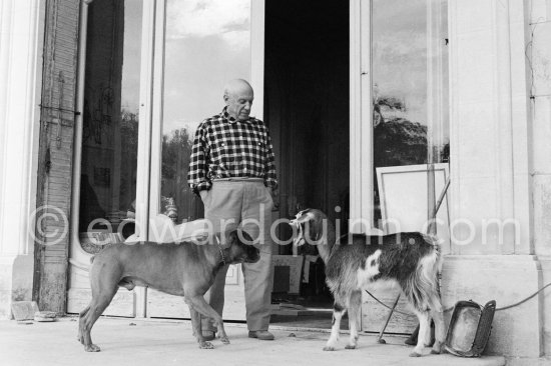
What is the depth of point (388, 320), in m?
4.516
